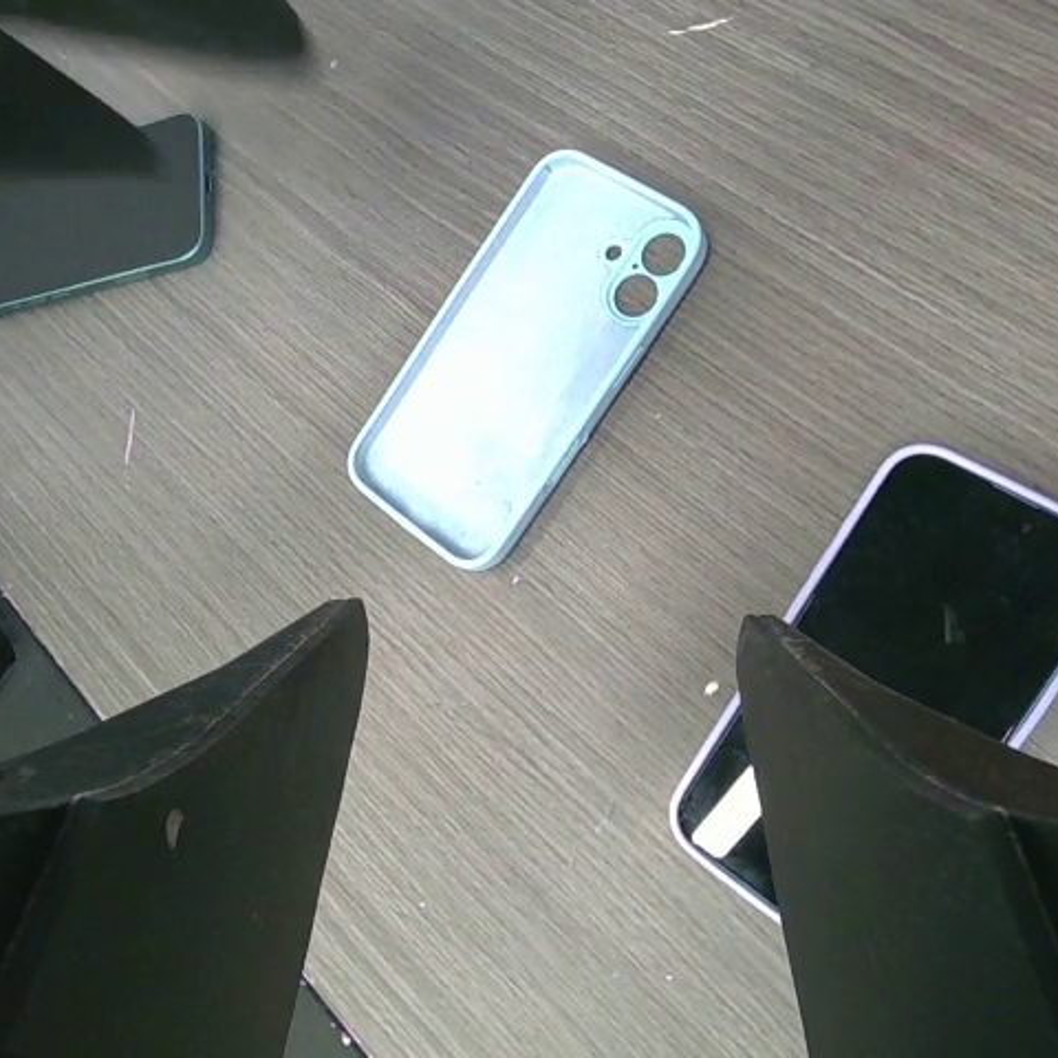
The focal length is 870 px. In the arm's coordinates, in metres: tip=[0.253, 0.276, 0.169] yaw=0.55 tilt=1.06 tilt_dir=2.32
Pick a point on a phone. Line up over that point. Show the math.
Phone: pixel (42, 241)
Spot straight below the gripper: (706, 647)
Offset right in the image ≈ -0.309 m
Offset up in the image ≈ 0.189 m
Image right, in the arm's axes = (cos(yaw), sin(yaw)) = (cos(0.55), sin(0.55)) = (0.853, 0.523)
Image up, in the arm's axes = (-sin(yaw), cos(yaw)) = (-0.523, 0.853)
Move = offset right × image right + offset up × image up = -0.309 × (0.853, 0.523) + 0.189 × (-0.523, 0.853) = (-0.362, 0.000) m
Goal = tip + move = (0.253, 0.276) + (-0.362, 0.000) = (-0.109, 0.276) m
Distance to move = √((-0.362)² + 0.000²) = 0.362 m
Lined up already (within 0.02 m)? 0.362 ≥ 0.02, so no
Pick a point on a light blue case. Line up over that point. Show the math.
Light blue case: pixel (527, 353)
Spot straight below the gripper: (706, 647)
Offset right in the image ≈ -0.064 m
Offset up in the image ≈ 0.108 m
Image right, in the arm's axes = (cos(yaw), sin(yaw)) = (cos(0.55), sin(0.55)) = (0.853, 0.523)
Image up, in the arm's axes = (-sin(yaw), cos(yaw)) = (-0.523, 0.853)
Move = offset right × image right + offset up × image up = -0.064 × (0.853, 0.523) + 0.108 × (-0.523, 0.853) = (-0.111, 0.059) m
Goal = tip + move = (0.253, 0.276) + (-0.111, 0.059) = (0.142, 0.335) m
Distance to move = √((-0.111)² + 0.059²) = 0.126 m
Lined up already (within 0.02 m)? 0.126 ≥ 0.02, so no
